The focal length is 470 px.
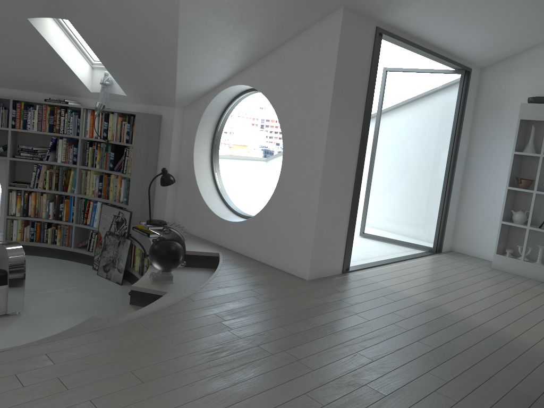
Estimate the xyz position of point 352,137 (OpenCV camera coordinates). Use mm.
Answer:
(762, -492, 4456)

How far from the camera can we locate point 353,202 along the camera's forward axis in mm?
4624

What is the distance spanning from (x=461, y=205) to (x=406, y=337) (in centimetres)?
358

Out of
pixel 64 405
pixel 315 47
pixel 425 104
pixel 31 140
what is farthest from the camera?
pixel 425 104

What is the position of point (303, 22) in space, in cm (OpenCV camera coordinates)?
(28, -150, 420)

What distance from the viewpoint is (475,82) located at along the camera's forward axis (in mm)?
6118

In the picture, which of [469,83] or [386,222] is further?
[386,222]

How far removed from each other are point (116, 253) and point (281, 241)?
231cm

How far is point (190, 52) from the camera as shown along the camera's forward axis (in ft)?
14.4

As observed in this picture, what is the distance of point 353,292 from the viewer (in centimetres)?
414

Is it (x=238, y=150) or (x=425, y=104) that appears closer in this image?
(x=425, y=104)

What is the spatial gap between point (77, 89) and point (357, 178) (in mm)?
3969

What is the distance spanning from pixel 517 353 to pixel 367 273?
173 centimetres

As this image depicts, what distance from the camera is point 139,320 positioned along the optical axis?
3.05 m

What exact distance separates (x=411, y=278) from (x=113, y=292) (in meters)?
3.28

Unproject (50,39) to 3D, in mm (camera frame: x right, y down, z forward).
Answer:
(-2582, -1756, 5482)

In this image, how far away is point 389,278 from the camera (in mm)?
4724

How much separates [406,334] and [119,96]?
4633 mm

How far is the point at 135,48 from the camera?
474 cm

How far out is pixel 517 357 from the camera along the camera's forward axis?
318 cm

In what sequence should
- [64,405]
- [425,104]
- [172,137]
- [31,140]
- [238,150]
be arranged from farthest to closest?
[238,150], [425,104], [31,140], [172,137], [64,405]

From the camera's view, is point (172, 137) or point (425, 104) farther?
point (425, 104)

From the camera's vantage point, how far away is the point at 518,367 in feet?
9.91
